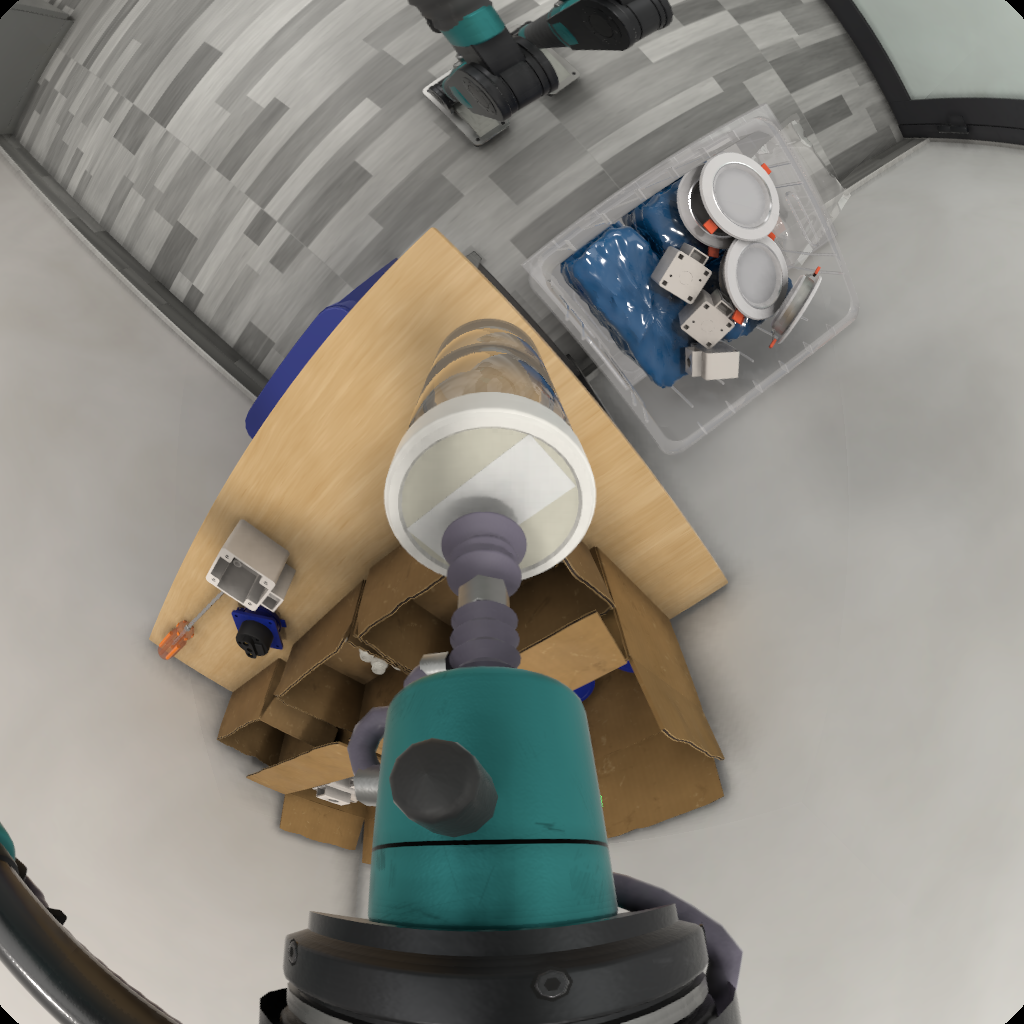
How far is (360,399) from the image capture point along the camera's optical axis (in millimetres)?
264

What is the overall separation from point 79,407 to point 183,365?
30.9 cm

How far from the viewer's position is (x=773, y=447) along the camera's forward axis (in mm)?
450

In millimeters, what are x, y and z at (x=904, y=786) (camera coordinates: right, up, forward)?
(278, -194, 165)

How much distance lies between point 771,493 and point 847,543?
116 millimetres

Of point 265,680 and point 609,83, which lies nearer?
point 265,680

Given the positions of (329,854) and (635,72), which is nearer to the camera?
(329,854)

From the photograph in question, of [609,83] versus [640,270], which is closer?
[640,270]

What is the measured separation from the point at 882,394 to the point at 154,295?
4.734 feet

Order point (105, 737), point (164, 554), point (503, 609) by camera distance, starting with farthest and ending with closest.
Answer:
point (164, 554) → point (105, 737) → point (503, 609)

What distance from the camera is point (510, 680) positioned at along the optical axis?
0.067m

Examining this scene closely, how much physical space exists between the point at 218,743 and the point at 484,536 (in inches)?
23.48

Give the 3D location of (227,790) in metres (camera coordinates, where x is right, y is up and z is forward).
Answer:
(-0.380, -0.372, 0.397)

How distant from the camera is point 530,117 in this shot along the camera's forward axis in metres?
0.643

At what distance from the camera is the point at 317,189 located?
0.700m

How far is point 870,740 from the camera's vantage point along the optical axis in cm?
20.8

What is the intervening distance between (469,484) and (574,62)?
1.068 metres

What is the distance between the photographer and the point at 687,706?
29.1 centimetres

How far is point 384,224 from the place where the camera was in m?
0.772

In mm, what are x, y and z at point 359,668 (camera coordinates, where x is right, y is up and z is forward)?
(-170, -174, 435)

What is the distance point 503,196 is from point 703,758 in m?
1.019

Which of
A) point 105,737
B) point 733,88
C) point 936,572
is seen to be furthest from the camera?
point 733,88

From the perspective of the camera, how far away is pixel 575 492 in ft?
0.433
